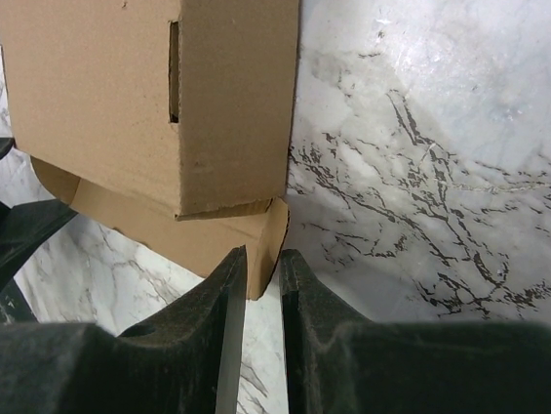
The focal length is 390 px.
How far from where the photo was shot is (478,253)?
11.9 centimetres

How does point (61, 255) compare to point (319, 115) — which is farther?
point (61, 255)

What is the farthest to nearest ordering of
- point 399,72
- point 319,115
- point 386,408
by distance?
point 319,115, point 399,72, point 386,408

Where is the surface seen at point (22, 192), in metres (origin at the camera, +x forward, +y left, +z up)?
(0.404, 0.266, 0.015)

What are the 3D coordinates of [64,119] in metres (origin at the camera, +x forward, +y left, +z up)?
(0.173, 0.095, 0.039)

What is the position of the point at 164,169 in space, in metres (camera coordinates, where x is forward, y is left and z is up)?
(0.131, 0.038, 0.013)

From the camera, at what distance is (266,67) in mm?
142

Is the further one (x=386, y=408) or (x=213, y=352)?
(x=213, y=352)

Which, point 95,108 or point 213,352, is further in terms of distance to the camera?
point 95,108

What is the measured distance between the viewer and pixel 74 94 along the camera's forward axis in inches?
6.41

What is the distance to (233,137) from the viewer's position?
139 millimetres

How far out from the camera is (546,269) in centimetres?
10.8

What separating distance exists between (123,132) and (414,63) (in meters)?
0.105

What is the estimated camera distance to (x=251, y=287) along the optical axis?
176 millimetres

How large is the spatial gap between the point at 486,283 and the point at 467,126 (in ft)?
0.162

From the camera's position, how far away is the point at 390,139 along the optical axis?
0.133 meters

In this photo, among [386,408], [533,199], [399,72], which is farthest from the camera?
[399,72]

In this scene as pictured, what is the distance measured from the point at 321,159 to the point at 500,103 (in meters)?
0.065

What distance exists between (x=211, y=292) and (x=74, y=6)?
5.11 inches

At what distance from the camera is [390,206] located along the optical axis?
0.137 m

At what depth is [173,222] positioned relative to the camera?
214 mm

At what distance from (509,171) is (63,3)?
17.6 cm

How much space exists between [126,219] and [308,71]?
0.152m
